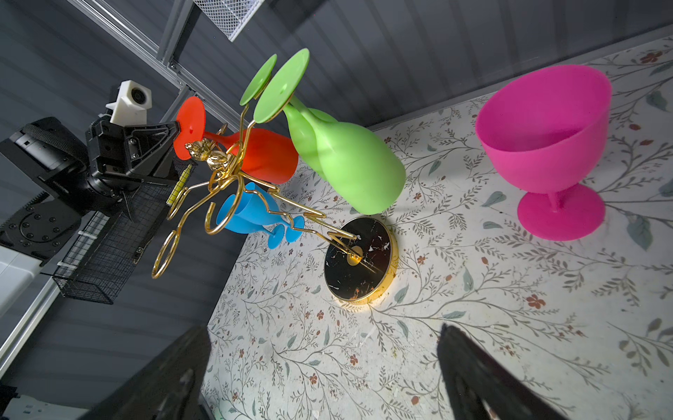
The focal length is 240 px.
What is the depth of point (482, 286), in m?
0.30
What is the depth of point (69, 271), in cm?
56.7
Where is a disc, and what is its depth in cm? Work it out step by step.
Position in the image: (361, 282)
Edge pixels: (336, 297), (386, 228)
Size in pixels = √((386 - 336)² + (297 - 228)²) = 85 px
Real size ≈ 14.6 cm
Depth = focal length × real size / size in pixels = 240 × 14.6 / 85 = 41.2 cm
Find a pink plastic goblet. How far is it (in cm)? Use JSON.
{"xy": [543, 120], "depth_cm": 23.1}
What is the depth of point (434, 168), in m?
0.43
